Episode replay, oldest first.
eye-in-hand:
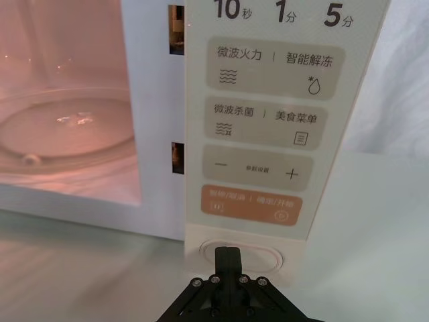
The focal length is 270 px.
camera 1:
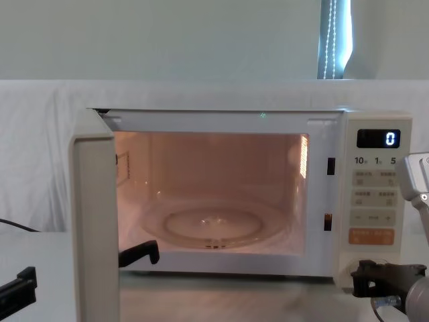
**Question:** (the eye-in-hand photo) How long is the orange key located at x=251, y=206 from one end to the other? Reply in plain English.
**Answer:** The maximum extent of the orange key located at x=251, y=206 is roughly 2.3 in.

